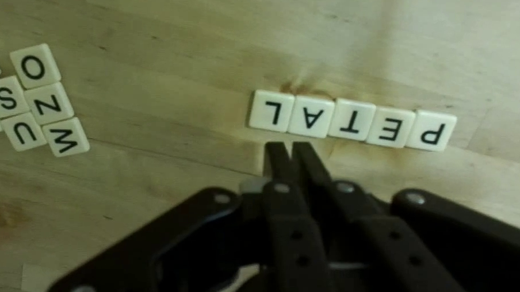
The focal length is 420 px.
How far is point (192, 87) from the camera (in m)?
0.200
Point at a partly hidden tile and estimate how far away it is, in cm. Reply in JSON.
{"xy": [67, 139], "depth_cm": 21.1}
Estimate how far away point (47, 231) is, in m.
0.243
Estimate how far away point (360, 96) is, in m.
0.196
